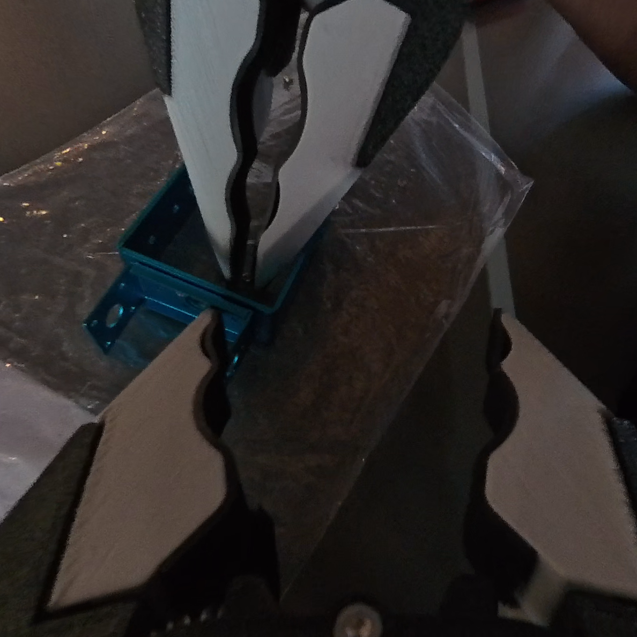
Could you check which is nearer to the camera, the spot at pixel [69, 570] or the blue metal bracket @ [161, 283]?

the spot at pixel [69, 570]

What's the depth to the spot at pixel [506, 303]? Round it.

about 8 in

Which of the spot at pixel [309, 466] or the spot at pixel [466, 157] is the shorter distance from the camera?

the spot at pixel [309, 466]

At what distance from the camera does the spot at pixel [389, 38] appear? Round it.

about 5 in

Would the spot at pixel [200, 269] be farther from the viewpoint than the spot at pixel [69, 487]? Reply YES or NO.

YES

How far is the blue metal bracket @ [161, 283] away from the spot at pixel [466, 157]? Round it.

about 7 in

